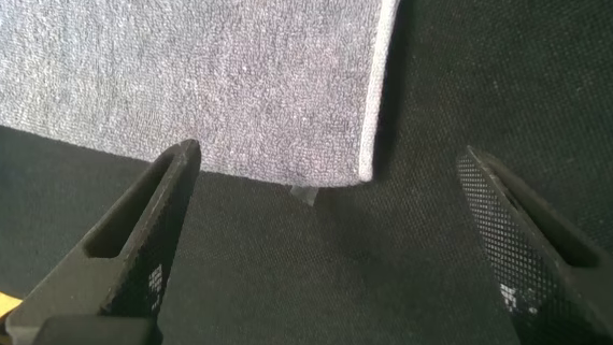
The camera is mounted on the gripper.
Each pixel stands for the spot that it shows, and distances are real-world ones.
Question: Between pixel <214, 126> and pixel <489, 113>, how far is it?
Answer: Close to 131 mm.

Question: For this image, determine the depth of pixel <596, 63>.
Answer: Estimated at 140 mm.

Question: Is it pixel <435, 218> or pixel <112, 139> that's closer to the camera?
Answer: Pixel <435, 218> is nearer.

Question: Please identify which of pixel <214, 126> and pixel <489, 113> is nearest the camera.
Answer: Pixel <489, 113> sits closer.

